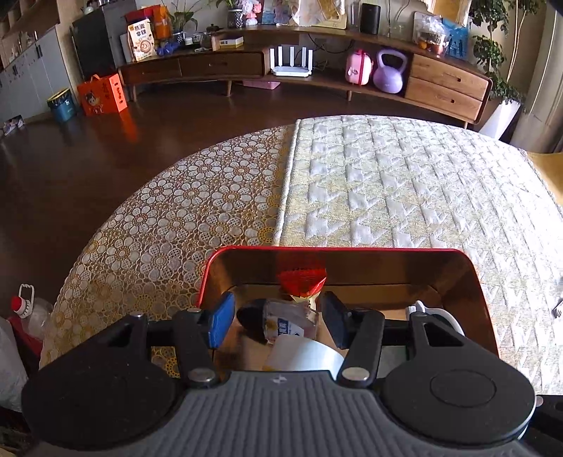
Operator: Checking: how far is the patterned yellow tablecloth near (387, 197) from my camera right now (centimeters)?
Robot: 27.4cm, roughly.
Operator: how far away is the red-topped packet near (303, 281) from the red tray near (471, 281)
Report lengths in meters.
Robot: Roughly 0.121m.
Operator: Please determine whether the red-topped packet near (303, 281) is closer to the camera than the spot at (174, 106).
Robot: Yes
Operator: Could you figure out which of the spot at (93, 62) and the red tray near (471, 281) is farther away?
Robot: The more distant is the spot at (93, 62).
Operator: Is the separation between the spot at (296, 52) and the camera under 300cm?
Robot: Yes
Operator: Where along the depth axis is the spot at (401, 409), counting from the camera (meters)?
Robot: Roughly 0.045m.
